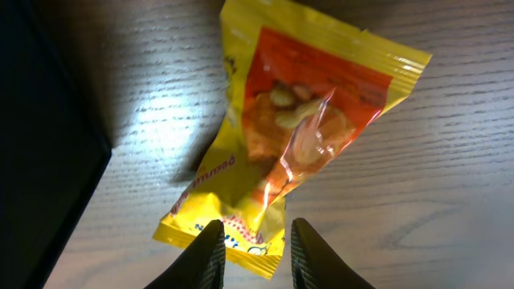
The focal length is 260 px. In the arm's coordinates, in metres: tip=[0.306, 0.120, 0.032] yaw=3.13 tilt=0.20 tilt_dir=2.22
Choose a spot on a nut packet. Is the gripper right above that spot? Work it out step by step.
Nut packet: pixel (320, 75)
Where the gripper would land: (250, 211)
Offset right in the image ~ 0.023 m
Offset up in the image ~ 0.053 m
Image right, in the arm's axes = (cos(yaw), sin(yaw)) = (cos(3.13), sin(3.13)) = (-1.000, 0.012)
Image up, in the arm's axes = (-sin(yaw), cos(yaw)) = (-0.012, -1.000)
Move = offset right * image right + offset up * image up = 0.023 * (-1.000, 0.012) + 0.053 * (-0.012, -1.000) = (-0.024, -0.053) m
Goal = tip + move = (0.306, 0.120) + (-0.024, -0.053) = (0.282, 0.067) m
Length of the move = sqrt((-0.024)**2 + (-0.053)**2) = 0.058 m
Lined up (within 0.02 m)? 0.058 >= 0.02, so no
